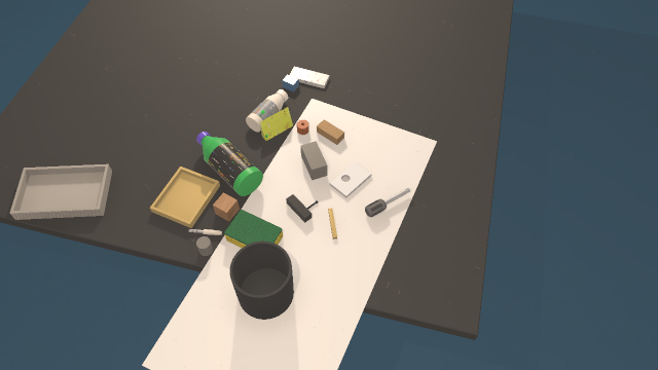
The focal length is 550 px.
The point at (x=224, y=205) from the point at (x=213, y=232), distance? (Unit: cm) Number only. 6.0
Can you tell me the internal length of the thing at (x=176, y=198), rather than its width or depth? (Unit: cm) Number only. 10.5
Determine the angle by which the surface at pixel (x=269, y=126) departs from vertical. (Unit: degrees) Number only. 19
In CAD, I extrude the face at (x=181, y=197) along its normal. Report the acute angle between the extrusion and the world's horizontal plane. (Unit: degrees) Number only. 90
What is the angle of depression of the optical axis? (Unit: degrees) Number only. 56
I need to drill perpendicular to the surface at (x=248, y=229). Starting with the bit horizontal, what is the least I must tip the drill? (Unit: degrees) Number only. 90
